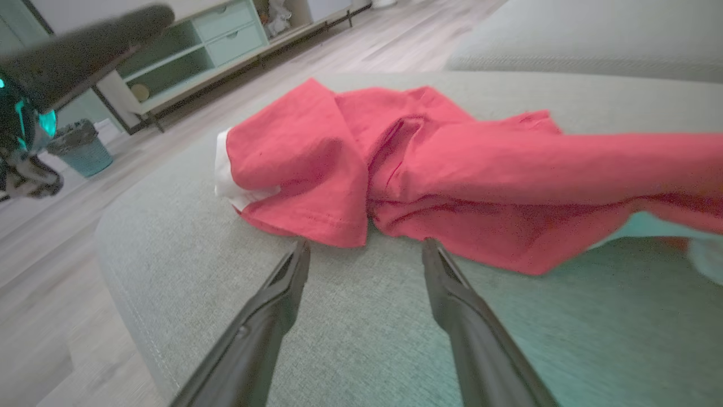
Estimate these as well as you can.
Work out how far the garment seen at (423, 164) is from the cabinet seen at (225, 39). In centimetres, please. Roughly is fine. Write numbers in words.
two hundred twenty-seven centimetres
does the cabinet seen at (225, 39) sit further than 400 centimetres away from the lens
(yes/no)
no
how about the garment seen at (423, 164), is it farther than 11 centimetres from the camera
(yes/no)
yes
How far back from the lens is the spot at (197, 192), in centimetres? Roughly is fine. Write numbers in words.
thirty-one centimetres
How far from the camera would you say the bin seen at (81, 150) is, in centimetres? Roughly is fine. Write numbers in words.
one hundred thirty-eight centimetres
